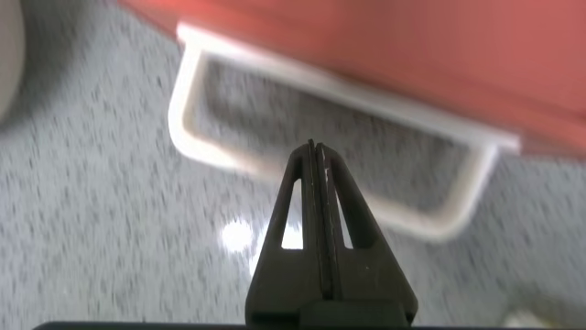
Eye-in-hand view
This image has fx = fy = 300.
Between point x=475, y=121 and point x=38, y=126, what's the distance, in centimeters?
25.3 centimeters
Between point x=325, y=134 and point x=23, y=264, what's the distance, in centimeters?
23.2 centimeters
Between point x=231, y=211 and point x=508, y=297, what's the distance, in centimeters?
18.6 centimeters
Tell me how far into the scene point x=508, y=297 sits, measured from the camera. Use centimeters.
18.8 centimeters
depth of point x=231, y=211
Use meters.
0.195 meters
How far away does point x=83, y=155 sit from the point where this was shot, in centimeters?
19.8 centimeters
